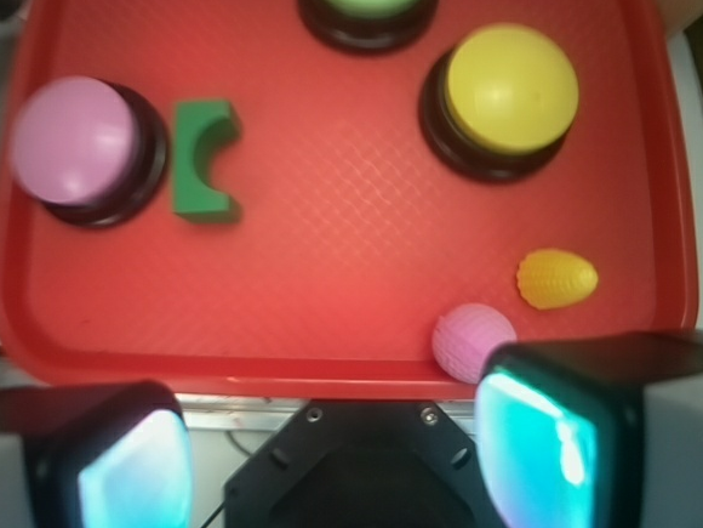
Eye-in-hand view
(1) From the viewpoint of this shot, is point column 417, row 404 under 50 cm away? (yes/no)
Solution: Yes
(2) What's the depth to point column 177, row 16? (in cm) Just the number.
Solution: 24.1
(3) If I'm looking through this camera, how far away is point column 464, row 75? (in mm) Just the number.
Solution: 202
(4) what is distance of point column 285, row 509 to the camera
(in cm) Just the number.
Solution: 18.1
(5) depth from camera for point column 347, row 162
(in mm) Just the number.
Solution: 232
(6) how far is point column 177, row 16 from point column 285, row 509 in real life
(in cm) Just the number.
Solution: 29.0
